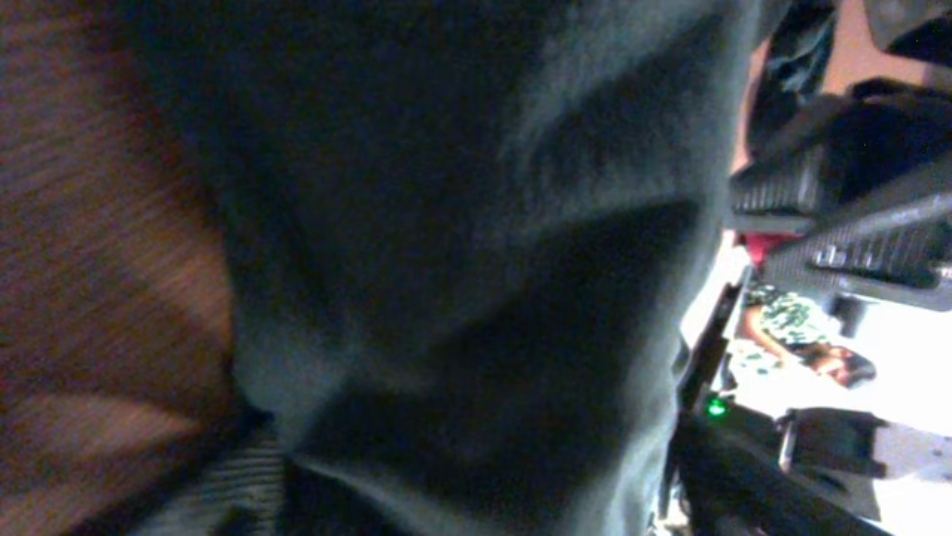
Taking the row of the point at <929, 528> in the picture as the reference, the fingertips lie above it.
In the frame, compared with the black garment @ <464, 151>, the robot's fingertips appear lower.
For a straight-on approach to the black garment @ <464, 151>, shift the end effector 0.001 m to the left and 0.056 m up.
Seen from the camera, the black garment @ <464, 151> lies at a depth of 0.074 m.
